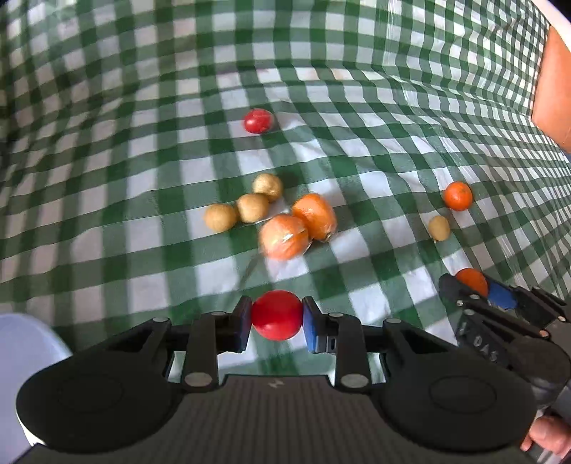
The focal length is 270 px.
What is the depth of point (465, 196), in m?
0.258
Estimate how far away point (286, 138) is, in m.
0.286
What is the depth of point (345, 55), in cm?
36.7
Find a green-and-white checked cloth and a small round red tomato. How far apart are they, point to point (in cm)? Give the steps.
Green-and-white checked cloth: pixel (393, 100), depth ≈ 36.1 cm
Small round red tomato: pixel (278, 311), depth ≈ 13.2 cm
Gap in the image plane ≈ 32.1 cm
Depth gap = 36.1 - 13.2 = 22.9 cm
Total distance = √(gap in the image plane² + depth gap²) = √(32.1² + 22.9²) = 39.4 cm
